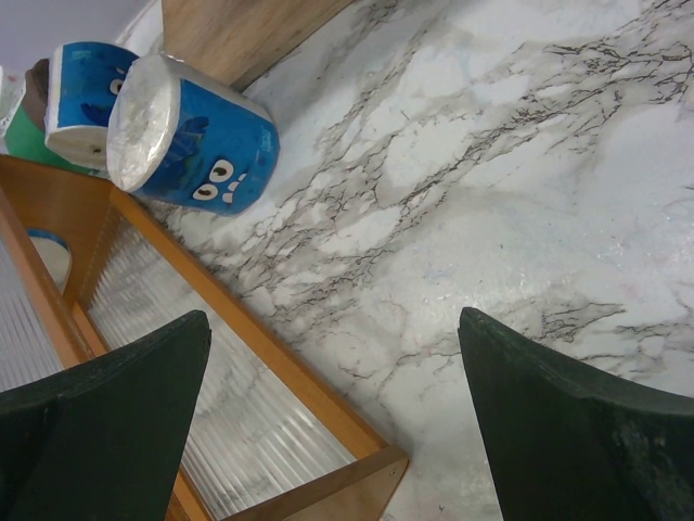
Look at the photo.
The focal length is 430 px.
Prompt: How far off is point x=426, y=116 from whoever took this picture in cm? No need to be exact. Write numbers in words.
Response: Twenty-nine centimetres.

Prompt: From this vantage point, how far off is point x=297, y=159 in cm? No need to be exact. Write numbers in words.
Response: Thirty-seven centimetres.

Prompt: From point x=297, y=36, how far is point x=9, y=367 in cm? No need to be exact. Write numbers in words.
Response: Thirty-five centimetres.

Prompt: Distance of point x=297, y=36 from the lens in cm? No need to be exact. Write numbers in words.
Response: Thirty-seven centimetres.

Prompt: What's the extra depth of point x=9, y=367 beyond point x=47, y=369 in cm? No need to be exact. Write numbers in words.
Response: Four centimetres.

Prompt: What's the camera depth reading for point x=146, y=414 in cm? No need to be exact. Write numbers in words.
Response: Ten centimetres.

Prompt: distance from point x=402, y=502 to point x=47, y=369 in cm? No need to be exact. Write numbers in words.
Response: Twenty-four centimetres.

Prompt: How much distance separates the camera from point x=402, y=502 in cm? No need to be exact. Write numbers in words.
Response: Twenty-seven centimetres.

